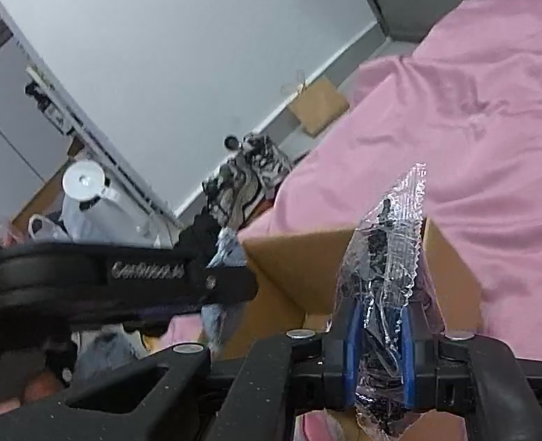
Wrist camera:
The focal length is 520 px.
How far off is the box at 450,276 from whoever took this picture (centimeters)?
28.5 centimeters
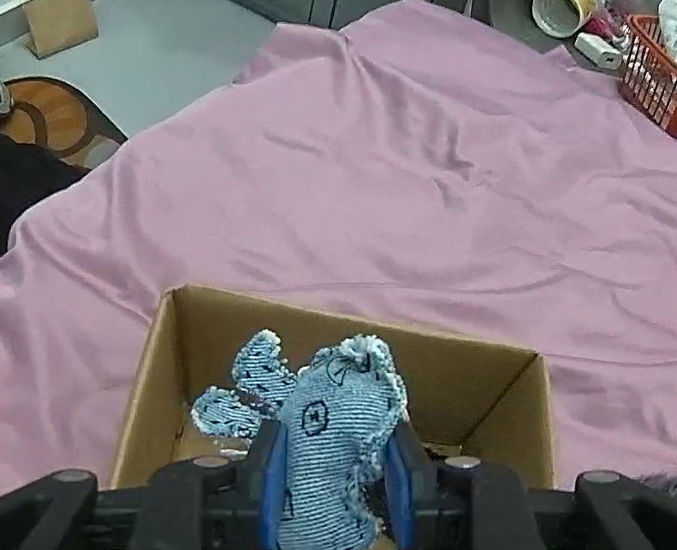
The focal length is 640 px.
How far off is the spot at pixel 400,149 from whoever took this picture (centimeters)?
42.6 centimeters
